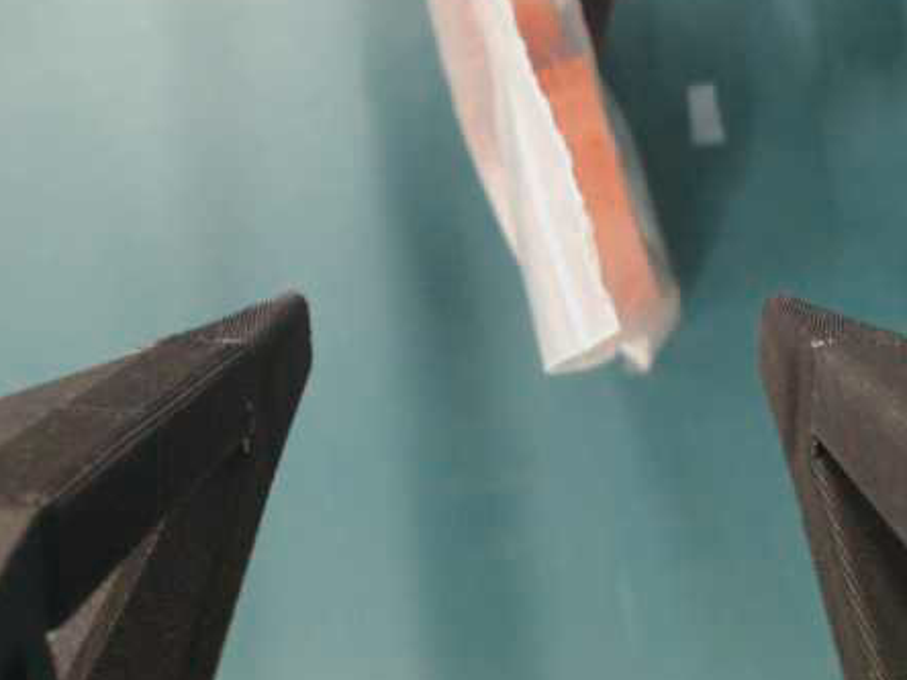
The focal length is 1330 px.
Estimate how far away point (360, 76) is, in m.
0.405
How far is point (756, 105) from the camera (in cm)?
39.8
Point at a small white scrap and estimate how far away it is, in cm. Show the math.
Position in the image: (705, 111)
Opposite edges: (701, 82), (709, 147)
Apparent size = √((709 − 701)² + (147 − 82)²) = 65 px
Actual size ≈ 2.0 cm
Distance = focal length × actual size ÷ apparent size = 1330 × 2.0 ÷ 65 = 40.9 cm
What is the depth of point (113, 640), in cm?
12.0
